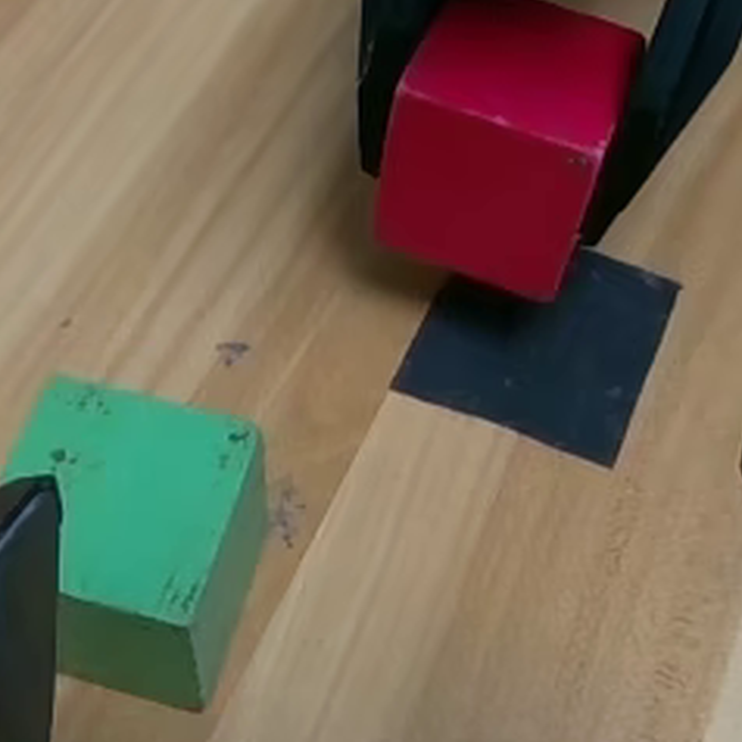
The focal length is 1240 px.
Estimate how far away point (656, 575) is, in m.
0.238
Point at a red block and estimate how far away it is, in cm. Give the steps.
Pixel: (509, 98)
Edges: (451, 267), (543, 2)
Size in pixels = sqrt((543 - 451)^2 + (267 - 2)^2) = 281 px
Physical size: about 5.5 cm
Distance from the camera = focal length * physical size / size in pixels = 1240 * 5.5 / 281 = 24.3 cm
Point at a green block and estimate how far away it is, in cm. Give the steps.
Pixel: (163, 478)
Edges: (84, 677), (163, 401)
Size in pixels = sqrt((163 - 84)^2 + (677 - 401)^2) = 287 px
Physical size: about 5.2 cm
Distance from the camera = focal length * physical size / size in pixels = 1240 * 5.2 / 287 = 22.5 cm
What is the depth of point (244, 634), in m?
0.233
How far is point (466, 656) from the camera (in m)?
0.229
